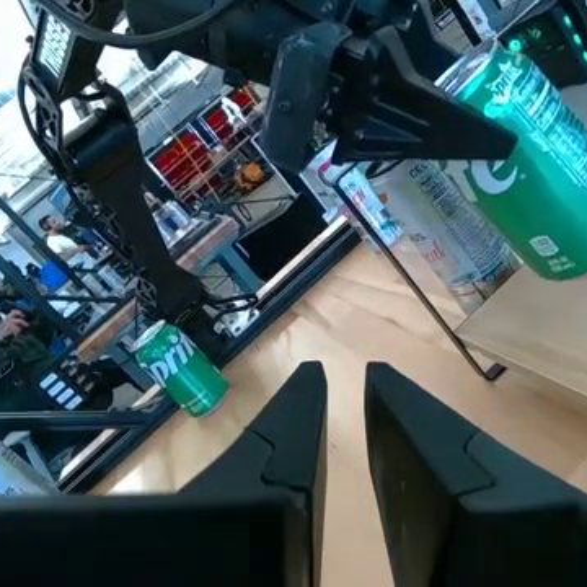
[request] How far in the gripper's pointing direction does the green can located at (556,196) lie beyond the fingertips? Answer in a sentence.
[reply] It's 16 cm.
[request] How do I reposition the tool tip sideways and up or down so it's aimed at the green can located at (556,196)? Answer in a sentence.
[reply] Move 11 cm right and 1 cm up to align with the green can located at (556,196).
